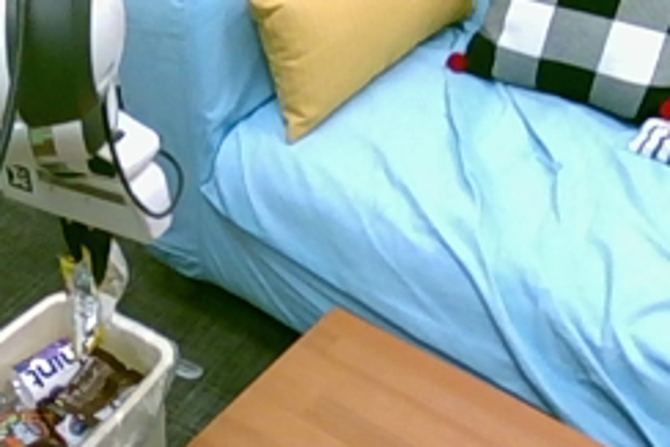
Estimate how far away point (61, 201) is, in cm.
112.6
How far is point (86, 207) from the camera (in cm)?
111.2
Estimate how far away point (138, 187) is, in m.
1.055
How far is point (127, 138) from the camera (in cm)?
105.7
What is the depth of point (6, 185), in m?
1.154
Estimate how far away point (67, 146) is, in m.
0.938
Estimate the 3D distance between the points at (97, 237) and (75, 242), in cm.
3.6
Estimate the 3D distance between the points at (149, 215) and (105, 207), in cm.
5.4
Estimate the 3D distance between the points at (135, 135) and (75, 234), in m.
0.148
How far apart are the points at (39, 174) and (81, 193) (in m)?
0.053
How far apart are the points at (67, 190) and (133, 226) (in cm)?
8.1
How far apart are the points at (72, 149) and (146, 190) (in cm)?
13.3
